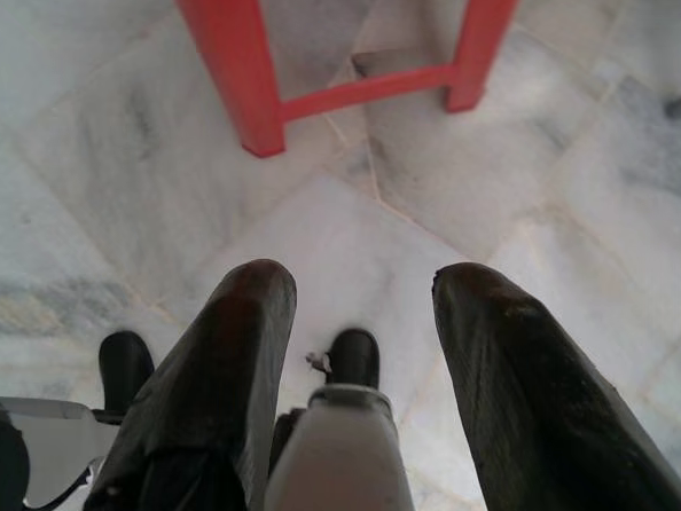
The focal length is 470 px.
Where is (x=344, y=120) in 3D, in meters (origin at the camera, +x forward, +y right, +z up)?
(0.641, 0.005, 0.188)

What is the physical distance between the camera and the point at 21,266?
0.654 metres

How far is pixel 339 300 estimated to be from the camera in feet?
2.091

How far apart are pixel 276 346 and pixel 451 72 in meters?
0.503

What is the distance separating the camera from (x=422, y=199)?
2.089ft

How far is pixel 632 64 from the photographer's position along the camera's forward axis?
2.084 ft

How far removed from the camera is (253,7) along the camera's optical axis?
342mm

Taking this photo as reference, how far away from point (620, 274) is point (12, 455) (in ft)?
2.282

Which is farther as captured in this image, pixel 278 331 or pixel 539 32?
pixel 539 32

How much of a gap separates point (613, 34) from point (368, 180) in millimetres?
401

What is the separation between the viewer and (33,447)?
0.337 meters

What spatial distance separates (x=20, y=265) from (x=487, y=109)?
0.697 m

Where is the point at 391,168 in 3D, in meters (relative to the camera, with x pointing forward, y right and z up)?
(0.638, 0.070, 0.120)

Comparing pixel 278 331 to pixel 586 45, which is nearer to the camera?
pixel 278 331

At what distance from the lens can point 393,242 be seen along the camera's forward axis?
2.090 feet

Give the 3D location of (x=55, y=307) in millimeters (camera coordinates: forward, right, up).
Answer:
(651, -404, -74)

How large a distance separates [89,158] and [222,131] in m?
0.196

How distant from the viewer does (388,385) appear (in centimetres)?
63.3

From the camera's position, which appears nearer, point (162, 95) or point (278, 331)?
point (278, 331)

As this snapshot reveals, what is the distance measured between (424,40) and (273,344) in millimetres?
653

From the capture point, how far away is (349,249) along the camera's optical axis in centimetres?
63.8
